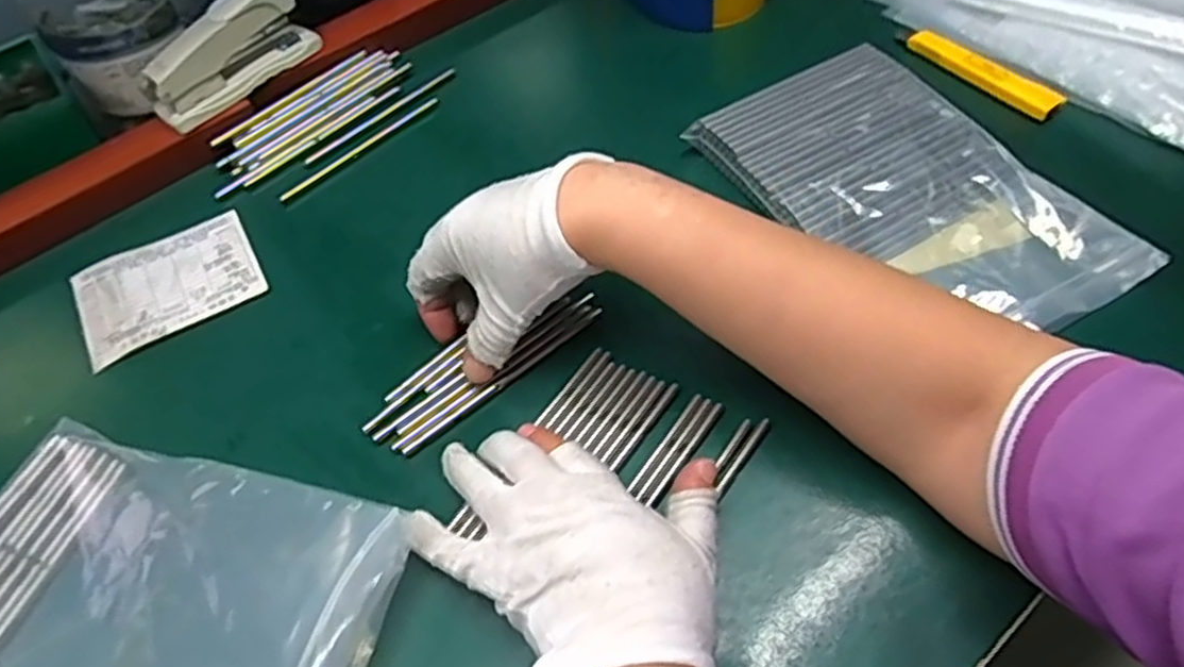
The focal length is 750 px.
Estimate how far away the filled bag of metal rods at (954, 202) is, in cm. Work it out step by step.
Endpoints: (683, 135), (1168, 260)
Real span ≈ 30.1 cm
Apparent span = √((1168 - 683)² + (260 - 135)²) = 501 px
Depth = focal length × real span / apparent span = 750 × 30.1 / 501 = 45.1 cm
